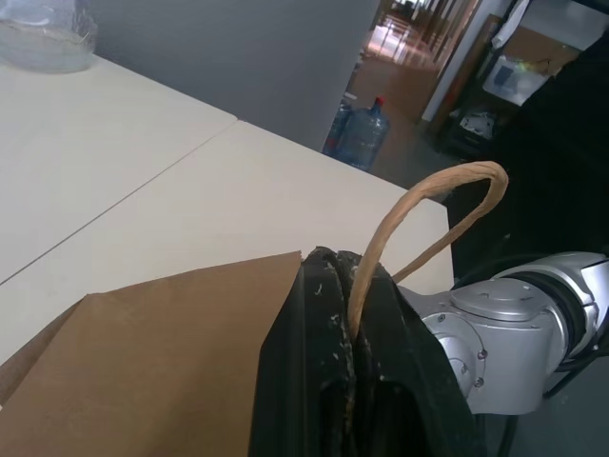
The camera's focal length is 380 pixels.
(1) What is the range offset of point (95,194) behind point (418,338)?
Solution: 323 millimeters
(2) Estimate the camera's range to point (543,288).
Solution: 234 millimeters
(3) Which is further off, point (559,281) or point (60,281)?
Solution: point (60,281)
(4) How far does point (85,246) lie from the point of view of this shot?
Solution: 330 millimeters
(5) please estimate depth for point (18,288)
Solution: 279 millimeters
